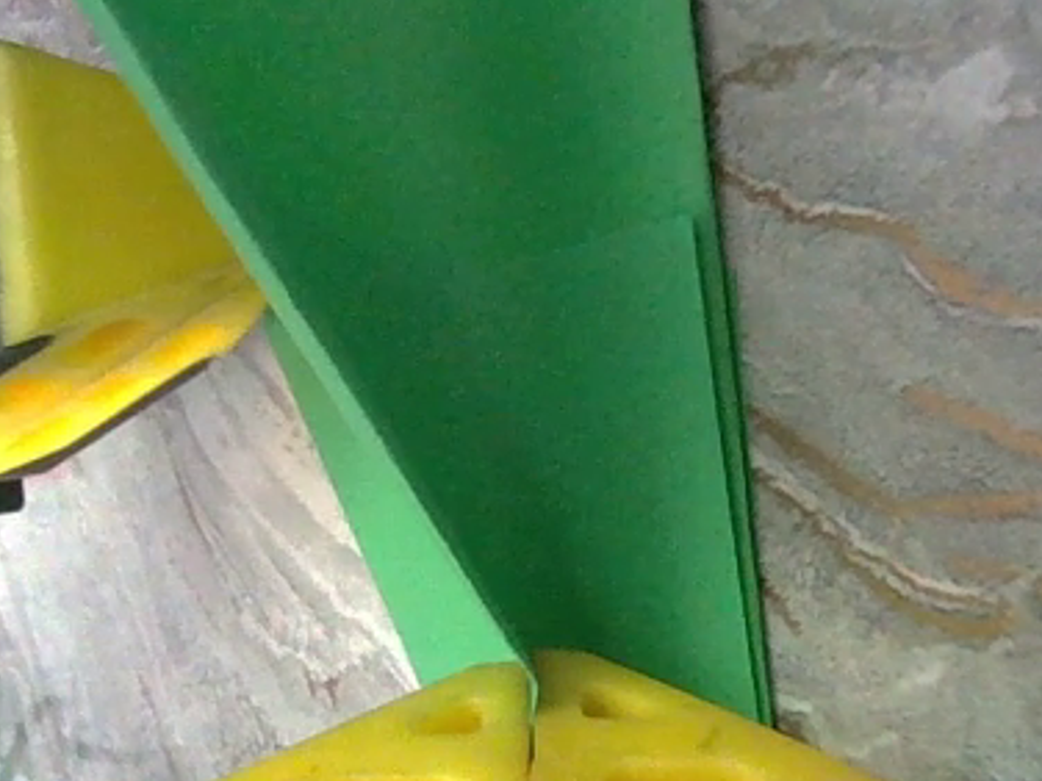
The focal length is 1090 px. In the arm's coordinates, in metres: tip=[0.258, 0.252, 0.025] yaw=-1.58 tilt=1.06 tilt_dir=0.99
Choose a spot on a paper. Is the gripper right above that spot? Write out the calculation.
Paper: at (378, 26)
Where the gripper would land: (626, 690)
Error right in the image ≈ 0.003 m
Error up in the image ≈ 0.057 m
Image right, in the arm's axes = (cos(yaw), sin(yaw)) = (cos(-1.58), sin(-1.58)) = (-0.009, -1.000)
Image up, in the arm's axes = (-sin(yaw), cos(yaw)) = (1.000, -0.009)
Move = error right × image right + error up × image up = 0.003 × (-0.009, -1.000) + 0.057 × (1.000, -0.009) = (0.057, -0.004) m
New position = tip + move = (0.258, 0.252) + (0.057, -0.004) = (0.315, 0.248) m
Length of the move = √(0.057² + (-0.004)²) = 0.057 m
Lined up (within 0.02 m)? 0.057 ≥ 0.02, so no
